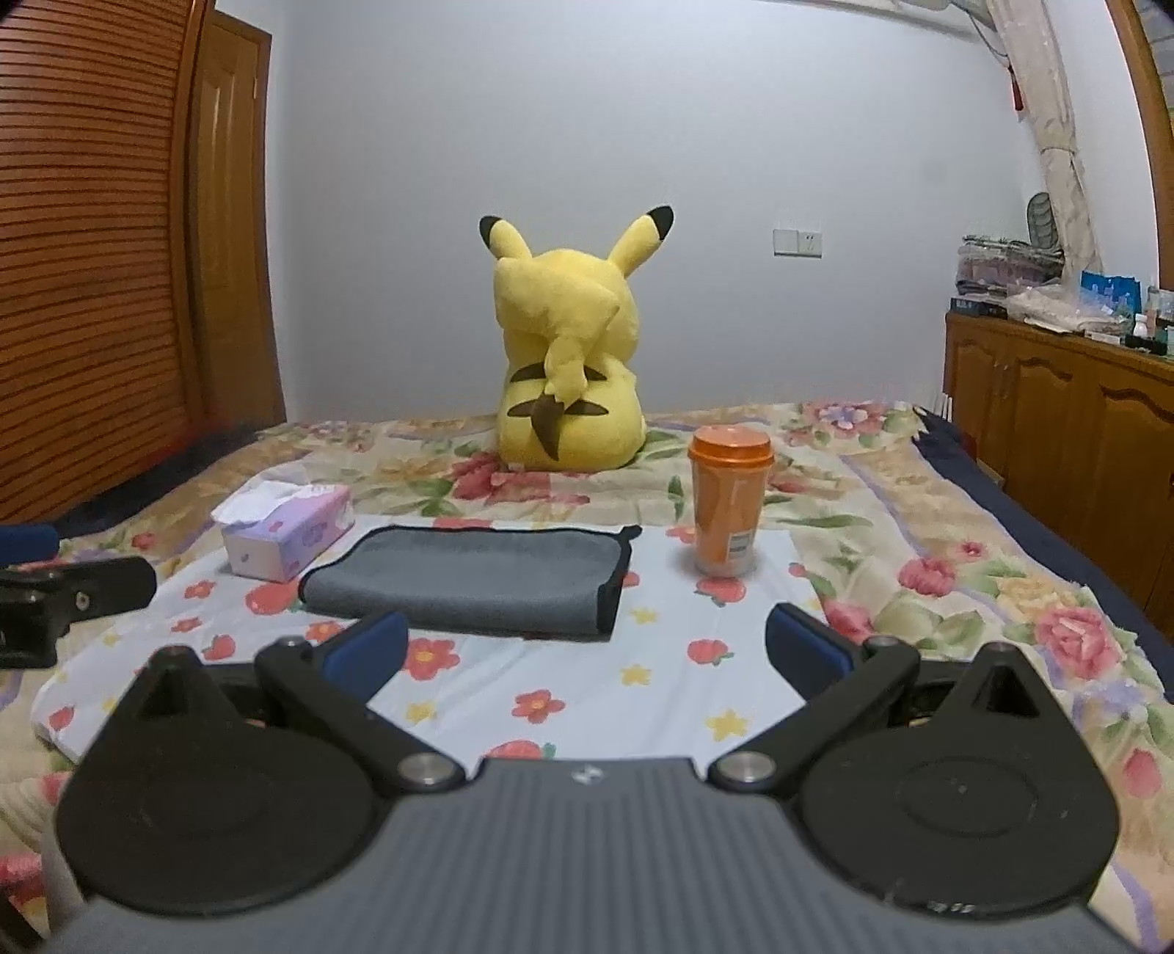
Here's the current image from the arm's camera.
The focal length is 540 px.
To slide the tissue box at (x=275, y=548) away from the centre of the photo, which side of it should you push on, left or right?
Right.
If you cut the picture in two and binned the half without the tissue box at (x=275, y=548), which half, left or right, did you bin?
Right.
